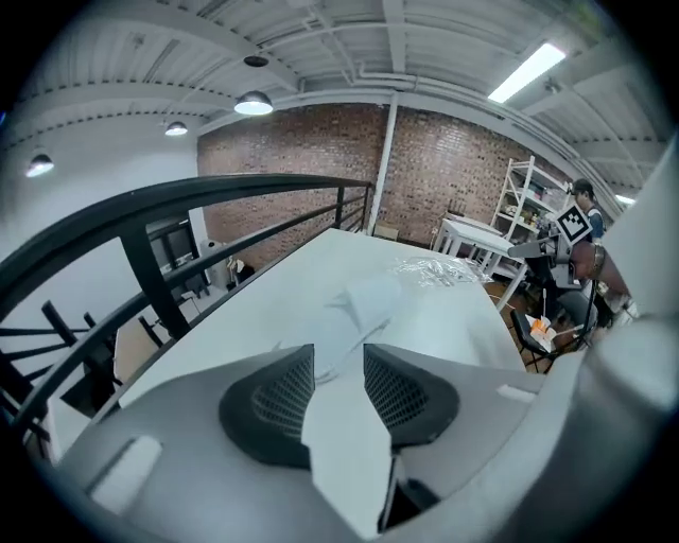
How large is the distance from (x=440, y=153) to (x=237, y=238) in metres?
5.344

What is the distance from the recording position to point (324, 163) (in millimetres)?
2714

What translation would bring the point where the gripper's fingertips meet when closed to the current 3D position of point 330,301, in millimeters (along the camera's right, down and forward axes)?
(-25, 15, 206)

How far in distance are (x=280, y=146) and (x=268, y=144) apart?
334mm

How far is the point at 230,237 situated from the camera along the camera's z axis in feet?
14.435

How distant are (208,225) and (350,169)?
5137 mm

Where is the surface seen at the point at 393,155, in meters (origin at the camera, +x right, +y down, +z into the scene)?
(0.898, -1.880, 2.281)

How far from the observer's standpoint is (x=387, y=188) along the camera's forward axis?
2.566m

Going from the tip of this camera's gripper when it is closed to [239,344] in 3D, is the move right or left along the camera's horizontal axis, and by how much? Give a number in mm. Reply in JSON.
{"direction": "left", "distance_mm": 159}

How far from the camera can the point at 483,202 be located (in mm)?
2070

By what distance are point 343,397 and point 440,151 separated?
319.1cm

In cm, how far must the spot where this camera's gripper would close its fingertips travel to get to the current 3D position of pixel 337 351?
13.5

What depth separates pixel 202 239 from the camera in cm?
471.3

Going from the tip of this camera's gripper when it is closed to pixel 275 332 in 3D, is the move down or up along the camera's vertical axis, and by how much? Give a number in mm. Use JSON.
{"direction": "down", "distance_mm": 50}

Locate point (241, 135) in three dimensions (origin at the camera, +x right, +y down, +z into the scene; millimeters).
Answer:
(-2348, -3193, 2831)

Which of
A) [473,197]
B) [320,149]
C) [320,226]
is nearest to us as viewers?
[473,197]

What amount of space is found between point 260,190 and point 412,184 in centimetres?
268.4

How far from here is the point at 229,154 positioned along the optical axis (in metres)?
3.142

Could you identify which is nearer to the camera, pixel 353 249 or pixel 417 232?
pixel 353 249

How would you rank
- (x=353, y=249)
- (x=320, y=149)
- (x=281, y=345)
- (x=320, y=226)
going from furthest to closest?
(x=320, y=226), (x=320, y=149), (x=353, y=249), (x=281, y=345)

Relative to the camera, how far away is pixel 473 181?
6.562ft

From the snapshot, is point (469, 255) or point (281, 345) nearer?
point (281, 345)

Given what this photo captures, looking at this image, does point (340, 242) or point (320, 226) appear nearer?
point (340, 242)

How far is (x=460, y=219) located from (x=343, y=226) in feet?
6.683

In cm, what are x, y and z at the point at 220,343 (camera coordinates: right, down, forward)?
(-18.2, 11.6, 19.9)

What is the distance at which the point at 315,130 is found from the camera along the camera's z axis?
2.450m

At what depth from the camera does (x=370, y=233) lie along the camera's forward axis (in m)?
2.872
